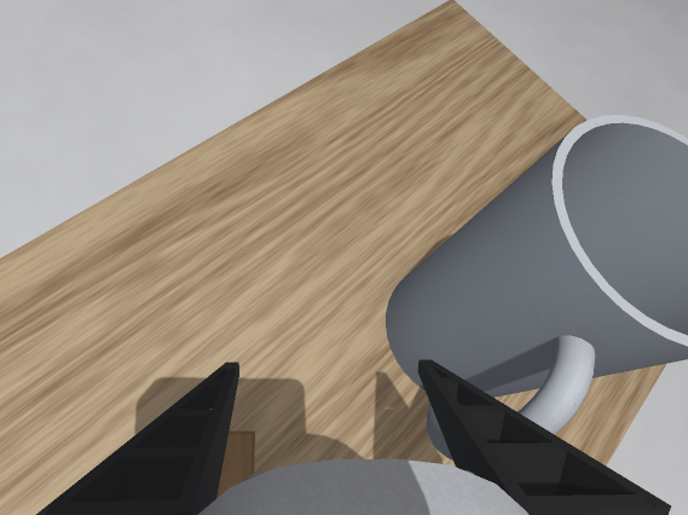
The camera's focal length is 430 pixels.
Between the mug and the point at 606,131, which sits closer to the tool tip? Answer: The mug.
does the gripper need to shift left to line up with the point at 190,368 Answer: Yes.
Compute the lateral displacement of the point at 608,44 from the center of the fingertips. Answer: Right: 23.7 cm.
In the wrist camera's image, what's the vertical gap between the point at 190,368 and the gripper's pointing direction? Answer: Down: 2.2 cm.
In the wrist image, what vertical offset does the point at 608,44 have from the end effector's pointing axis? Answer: Up: 13.9 cm.
